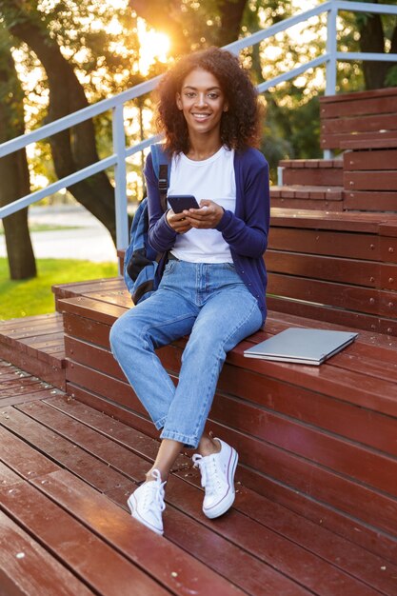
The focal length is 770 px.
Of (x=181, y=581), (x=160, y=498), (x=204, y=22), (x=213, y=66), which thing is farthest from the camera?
(x=204, y=22)

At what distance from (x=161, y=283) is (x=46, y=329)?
145 centimetres

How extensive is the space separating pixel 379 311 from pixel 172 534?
4.12 ft

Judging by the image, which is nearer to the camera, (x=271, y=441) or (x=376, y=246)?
(x=271, y=441)

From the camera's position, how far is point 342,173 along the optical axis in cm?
437

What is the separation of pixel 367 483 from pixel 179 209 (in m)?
1.06

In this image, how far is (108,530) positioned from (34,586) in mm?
276

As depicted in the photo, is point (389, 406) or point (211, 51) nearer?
point (389, 406)

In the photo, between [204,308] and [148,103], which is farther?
[148,103]

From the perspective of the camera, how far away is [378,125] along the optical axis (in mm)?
4441

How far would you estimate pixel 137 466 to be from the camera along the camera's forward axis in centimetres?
269

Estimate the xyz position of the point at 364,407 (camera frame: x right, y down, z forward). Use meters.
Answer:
(0.46, 0.30, 2.11)

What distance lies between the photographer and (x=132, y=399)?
120 inches

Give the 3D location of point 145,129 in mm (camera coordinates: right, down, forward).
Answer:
(-626, -1985, 8992)

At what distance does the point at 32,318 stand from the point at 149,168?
71.0 inches

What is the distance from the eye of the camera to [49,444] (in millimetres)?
2877

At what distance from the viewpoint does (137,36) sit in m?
8.09

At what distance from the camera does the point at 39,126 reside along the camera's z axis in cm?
952

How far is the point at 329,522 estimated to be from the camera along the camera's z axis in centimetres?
225

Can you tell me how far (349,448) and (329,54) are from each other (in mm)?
3571

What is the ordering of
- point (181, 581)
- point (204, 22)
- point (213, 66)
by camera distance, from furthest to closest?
1. point (204, 22)
2. point (213, 66)
3. point (181, 581)

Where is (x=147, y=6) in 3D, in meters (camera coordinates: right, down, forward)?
(-0.48, -2.72, 7.14)

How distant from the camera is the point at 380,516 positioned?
211cm
